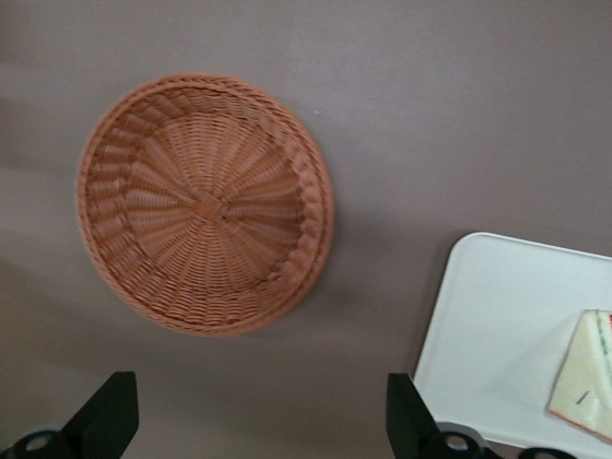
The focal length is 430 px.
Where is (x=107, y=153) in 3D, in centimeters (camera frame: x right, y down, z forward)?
(-22.4, -8.6, 47.4)

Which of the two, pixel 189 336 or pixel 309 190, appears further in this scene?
pixel 189 336

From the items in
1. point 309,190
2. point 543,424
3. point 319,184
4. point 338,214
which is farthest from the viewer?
point 543,424

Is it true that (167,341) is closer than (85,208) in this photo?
No

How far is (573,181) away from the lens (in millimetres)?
477

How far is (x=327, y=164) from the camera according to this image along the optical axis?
49.6cm

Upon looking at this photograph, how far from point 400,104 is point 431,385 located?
350mm

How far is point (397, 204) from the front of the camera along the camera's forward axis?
1.633 ft

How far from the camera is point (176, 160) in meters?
0.496

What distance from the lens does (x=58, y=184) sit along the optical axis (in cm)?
53.0

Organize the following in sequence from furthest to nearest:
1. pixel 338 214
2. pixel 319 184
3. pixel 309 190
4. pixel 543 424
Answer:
pixel 543 424 → pixel 338 214 → pixel 309 190 → pixel 319 184

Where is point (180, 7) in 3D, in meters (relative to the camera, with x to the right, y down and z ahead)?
(-0.139, -0.247, 0.474)

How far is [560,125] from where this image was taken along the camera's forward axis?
1.527 ft

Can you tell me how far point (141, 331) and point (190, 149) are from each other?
25.9 centimetres

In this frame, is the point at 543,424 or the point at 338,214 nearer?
the point at 338,214

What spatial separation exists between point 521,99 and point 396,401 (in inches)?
17.15

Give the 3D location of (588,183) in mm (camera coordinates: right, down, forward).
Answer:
(313, -51, 475)

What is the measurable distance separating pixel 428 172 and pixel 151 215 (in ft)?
1.094

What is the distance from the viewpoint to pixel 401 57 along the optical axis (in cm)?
46.5

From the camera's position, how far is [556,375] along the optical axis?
525 millimetres

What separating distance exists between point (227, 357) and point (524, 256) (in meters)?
0.391

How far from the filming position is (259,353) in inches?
21.89

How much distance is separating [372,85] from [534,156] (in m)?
0.196
